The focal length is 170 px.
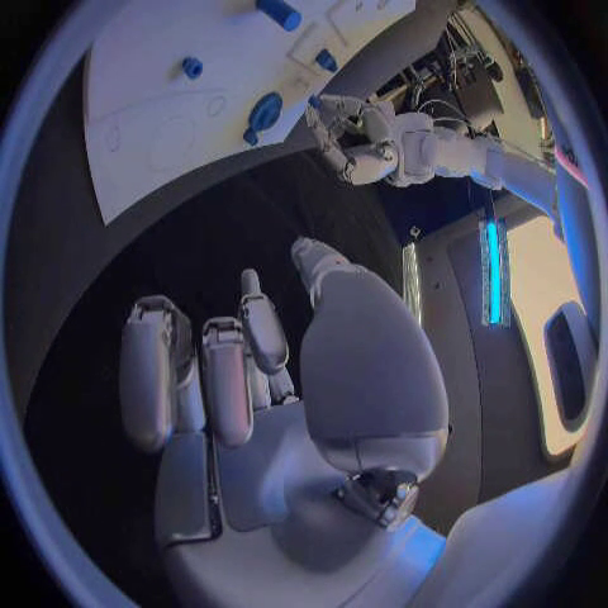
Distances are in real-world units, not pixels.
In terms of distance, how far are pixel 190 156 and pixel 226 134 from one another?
0.060 m

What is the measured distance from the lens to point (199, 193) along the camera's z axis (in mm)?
269

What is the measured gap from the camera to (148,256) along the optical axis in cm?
20.3

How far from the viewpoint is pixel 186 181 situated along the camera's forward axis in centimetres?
23.8

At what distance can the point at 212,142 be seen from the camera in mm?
181

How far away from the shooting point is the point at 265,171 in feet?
1.337

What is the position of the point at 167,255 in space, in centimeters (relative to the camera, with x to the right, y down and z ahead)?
(-22.1, -6.4, 22.9)

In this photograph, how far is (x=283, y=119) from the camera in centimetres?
27.0

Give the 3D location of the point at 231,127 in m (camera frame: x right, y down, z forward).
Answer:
(-0.101, -0.204, 0.184)

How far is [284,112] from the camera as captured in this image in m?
0.248

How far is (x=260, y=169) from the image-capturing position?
393 millimetres

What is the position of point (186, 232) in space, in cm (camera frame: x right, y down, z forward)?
(-20.3, -10.1, 25.4)

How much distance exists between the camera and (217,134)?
0.176m
